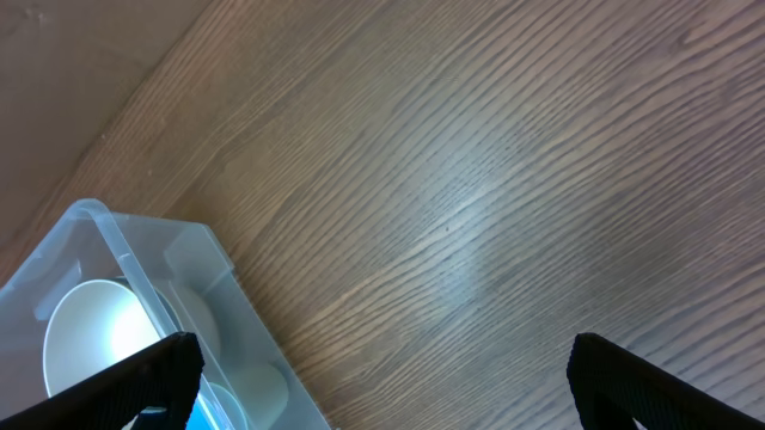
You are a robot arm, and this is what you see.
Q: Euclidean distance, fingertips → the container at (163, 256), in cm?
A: About 35.2 centimetres from the container at (163, 256).
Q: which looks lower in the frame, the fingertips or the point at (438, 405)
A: In the frame, the point at (438, 405) appears lower than the fingertips.
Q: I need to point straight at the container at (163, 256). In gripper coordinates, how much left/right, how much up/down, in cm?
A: Go 21.2 centimetres to the left and 12.3 centimetres down.
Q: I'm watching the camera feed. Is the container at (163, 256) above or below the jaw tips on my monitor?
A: In the camera image, the container at (163, 256) is above the jaw tips.
